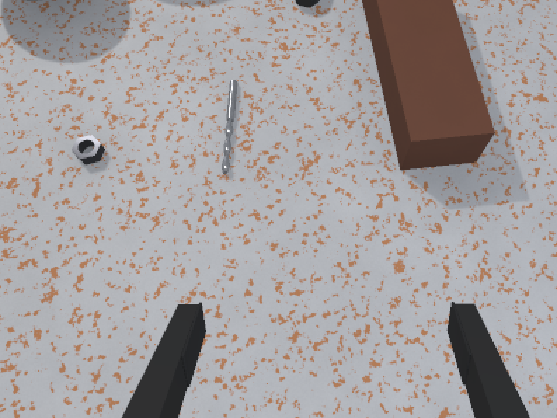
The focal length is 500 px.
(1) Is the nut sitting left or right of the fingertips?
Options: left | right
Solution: left
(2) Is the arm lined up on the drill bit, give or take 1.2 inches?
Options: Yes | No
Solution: No
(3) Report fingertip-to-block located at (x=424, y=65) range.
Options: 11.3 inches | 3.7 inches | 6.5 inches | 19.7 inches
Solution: 6.5 inches
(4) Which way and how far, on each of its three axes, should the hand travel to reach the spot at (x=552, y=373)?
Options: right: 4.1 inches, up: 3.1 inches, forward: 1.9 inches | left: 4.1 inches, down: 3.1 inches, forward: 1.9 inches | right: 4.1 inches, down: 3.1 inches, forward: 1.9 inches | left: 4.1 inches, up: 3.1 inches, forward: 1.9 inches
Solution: right: 4.1 inches, down: 3.1 inches, forward: 1.9 inches
